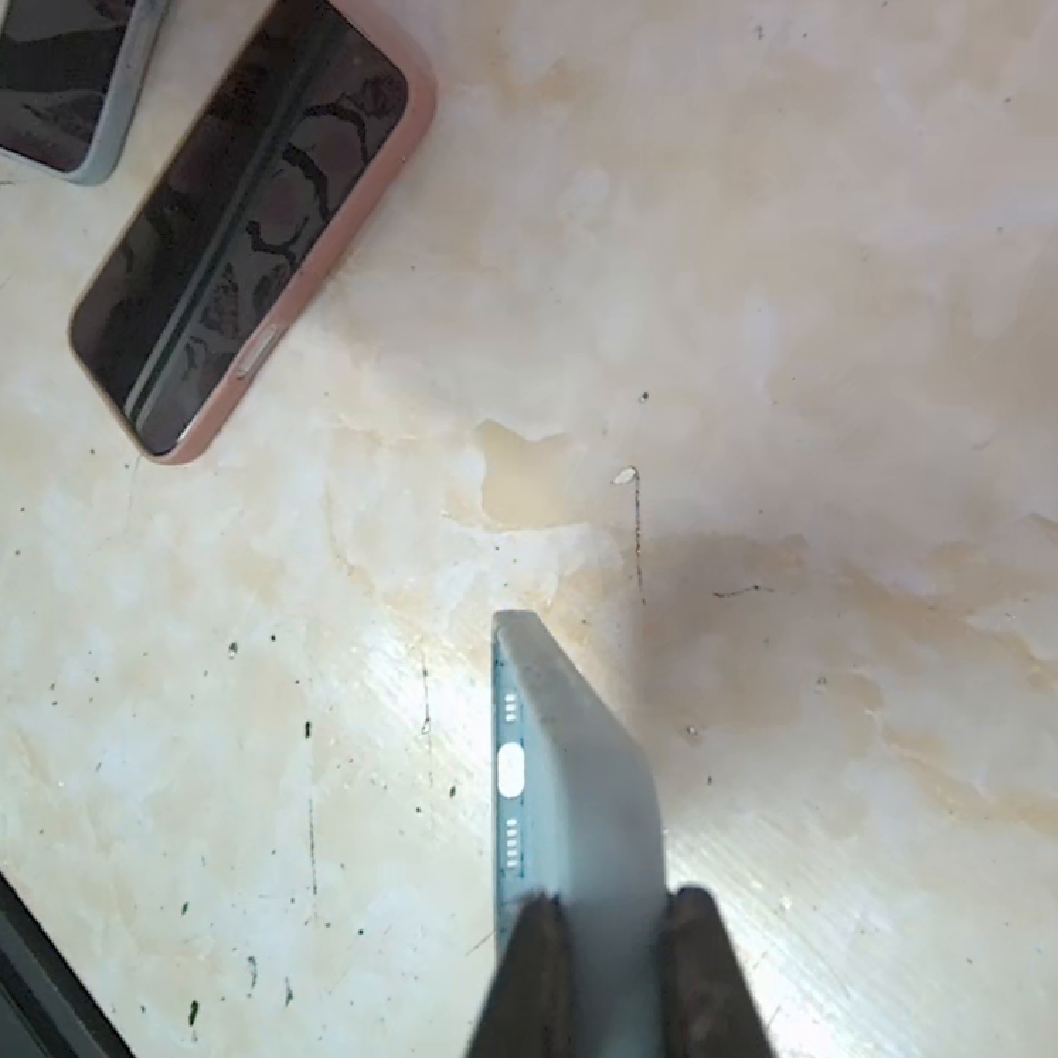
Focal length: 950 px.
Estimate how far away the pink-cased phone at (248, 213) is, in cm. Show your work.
Physical size ≈ 14.3 cm
Endpoints: (118, 407), (367, 38)
Size in pixels = √((367 − 118)² + (407 − 38)²) = 445 px
Depth = focal length × physical size ÷ size in pixels = 950 × 14.3 ÷ 445 = 30.5 cm
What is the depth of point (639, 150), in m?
0.273
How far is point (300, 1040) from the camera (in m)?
0.281
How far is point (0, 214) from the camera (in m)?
0.372
